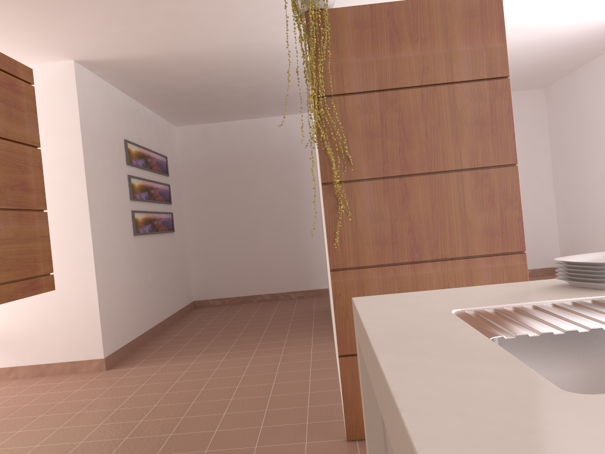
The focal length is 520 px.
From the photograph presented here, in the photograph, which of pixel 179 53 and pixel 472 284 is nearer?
pixel 472 284

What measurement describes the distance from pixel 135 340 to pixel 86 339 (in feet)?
2.38

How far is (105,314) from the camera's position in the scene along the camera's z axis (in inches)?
170

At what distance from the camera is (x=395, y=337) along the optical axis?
101 cm

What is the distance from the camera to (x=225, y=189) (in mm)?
7175

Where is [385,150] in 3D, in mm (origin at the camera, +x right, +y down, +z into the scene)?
(381, -352, 2408)

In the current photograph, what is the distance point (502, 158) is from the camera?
2.39 m

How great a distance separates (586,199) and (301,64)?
12.5ft

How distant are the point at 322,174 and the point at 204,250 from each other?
16.5 ft

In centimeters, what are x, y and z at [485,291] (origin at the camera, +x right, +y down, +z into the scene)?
(50, 18, 144)

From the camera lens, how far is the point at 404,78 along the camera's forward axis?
2.40 meters

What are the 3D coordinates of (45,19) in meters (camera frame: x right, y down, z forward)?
(-1.66, -1.34, 3.38)

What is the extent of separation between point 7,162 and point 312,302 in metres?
4.58

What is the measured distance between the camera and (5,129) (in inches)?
99.3

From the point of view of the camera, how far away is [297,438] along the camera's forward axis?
253 cm

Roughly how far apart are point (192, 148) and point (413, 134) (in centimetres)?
523

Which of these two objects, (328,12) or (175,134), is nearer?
(328,12)

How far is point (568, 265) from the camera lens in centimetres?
134

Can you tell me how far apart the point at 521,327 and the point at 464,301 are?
0.30 meters

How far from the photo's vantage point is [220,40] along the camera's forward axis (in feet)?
13.3

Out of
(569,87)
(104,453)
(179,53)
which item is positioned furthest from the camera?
(569,87)

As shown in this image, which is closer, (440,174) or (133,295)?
(440,174)

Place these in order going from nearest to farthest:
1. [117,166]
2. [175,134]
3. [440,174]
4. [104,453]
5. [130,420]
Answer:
[440,174]
[104,453]
[130,420]
[117,166]
[175,134]
